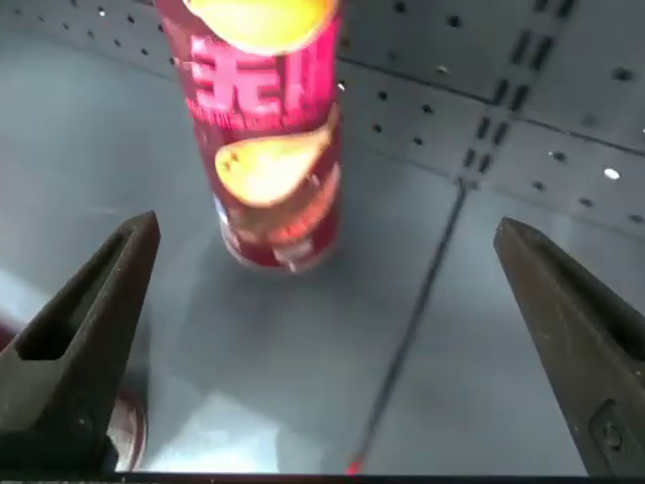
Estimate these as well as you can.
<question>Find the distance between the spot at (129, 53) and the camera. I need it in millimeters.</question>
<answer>319 millimeters</answer>
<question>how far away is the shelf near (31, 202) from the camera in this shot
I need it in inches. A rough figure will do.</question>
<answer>11 inches</answer>
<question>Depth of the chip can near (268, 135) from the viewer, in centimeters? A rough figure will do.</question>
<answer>15 centimeters</answer>
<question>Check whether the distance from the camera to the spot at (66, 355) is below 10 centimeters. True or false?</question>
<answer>true</answer>
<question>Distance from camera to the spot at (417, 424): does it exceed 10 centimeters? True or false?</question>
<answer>true</answer>
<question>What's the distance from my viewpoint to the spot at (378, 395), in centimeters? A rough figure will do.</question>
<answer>21 centimeters</answer>
